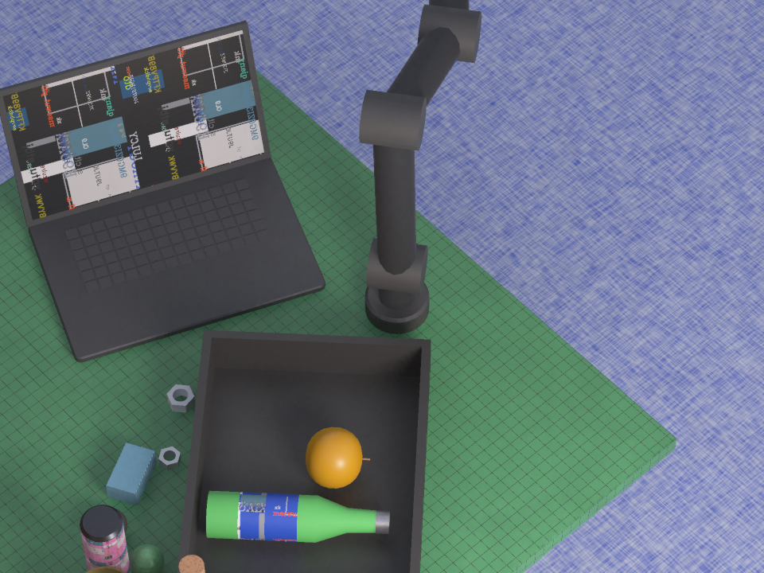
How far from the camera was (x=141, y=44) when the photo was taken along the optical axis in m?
4.77

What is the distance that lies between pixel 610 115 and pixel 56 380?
1.44 meters

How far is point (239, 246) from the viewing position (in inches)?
145.31

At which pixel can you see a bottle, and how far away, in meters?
(286,517), 3.387 meters

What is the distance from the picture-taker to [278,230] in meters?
3.71

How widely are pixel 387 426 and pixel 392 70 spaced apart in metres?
1.33

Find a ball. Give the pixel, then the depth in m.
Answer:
[147, 559], 3.373 m

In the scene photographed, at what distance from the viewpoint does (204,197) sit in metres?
3.74

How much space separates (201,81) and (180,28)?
113.1cm

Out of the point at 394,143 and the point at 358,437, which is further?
the point at 358,437

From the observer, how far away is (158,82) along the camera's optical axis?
12.012 ft

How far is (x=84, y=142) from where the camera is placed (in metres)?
3.67

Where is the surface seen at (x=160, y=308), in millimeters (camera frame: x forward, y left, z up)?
(3632, 300, -30)

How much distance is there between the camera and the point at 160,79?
12.009 feet

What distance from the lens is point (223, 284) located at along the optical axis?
3.65 m

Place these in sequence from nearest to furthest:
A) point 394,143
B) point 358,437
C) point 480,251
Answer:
1. point 394,143
2. point 358,437
3. point 480,251

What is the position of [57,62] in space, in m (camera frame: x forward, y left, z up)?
(4.747, 0.574, 0.397)

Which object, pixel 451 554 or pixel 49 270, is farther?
pixel 49 270

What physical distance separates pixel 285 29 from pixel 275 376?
134.6 centimetres
